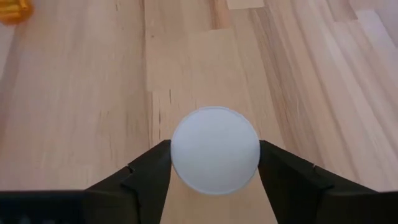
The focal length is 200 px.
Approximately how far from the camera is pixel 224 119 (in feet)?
0.346

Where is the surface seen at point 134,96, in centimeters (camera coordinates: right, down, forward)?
(-5.7, -1.6, 18.3)

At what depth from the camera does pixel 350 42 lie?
205 mm

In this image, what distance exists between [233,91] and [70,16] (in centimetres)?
19.7

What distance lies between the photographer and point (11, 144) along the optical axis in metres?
0.167

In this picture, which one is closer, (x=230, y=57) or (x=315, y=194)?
(x=315, y=194)

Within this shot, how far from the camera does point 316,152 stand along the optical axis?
0.535 feet

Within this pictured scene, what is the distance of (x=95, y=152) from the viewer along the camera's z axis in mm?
164

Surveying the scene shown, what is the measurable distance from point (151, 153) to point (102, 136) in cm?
10.1

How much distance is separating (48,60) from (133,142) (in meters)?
0.126

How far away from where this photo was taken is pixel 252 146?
0.101 m

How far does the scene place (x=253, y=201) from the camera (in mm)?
150

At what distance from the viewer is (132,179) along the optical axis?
0.065 m

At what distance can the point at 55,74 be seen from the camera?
192 millimetres

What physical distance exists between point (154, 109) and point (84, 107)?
0.209 feet

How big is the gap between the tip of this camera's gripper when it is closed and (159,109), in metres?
0.085

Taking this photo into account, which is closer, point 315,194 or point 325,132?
point 315,194

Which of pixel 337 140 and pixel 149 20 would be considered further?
pixel 149 20

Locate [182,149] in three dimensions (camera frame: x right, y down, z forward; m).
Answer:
(-0.007, 0.017, 0.101)

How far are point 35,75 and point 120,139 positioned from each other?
0.110 meters

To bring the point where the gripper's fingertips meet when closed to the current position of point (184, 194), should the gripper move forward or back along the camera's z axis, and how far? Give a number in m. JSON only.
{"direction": "forward", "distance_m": 0.043}

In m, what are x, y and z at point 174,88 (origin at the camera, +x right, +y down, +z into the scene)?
(-0.021, -0.023, 0.186)

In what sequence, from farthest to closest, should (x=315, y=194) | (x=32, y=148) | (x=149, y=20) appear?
(x=149, y=20)
(x=32, y=148)
(x=315, y=194)

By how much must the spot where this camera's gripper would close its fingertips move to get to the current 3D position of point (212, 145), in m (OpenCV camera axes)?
(-0.003, -0.003, -0.008)

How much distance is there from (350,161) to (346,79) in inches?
3.05

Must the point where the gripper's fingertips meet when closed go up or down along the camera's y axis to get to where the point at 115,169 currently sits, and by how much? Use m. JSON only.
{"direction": "down", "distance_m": 0.025}

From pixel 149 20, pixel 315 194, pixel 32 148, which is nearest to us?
pixel 315 194
